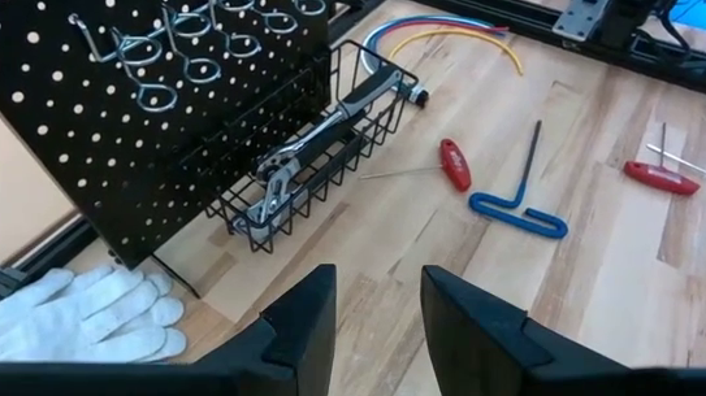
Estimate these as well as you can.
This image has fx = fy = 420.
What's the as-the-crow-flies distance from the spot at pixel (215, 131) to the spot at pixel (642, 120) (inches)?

24.0 inches

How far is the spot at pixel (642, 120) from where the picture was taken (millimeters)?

637 millimeters

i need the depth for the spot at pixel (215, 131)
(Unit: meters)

0.416 meters

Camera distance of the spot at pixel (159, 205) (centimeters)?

39.9 centimeters

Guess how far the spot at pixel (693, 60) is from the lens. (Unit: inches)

27.6 inches

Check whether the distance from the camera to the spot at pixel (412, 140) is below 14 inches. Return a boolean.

False

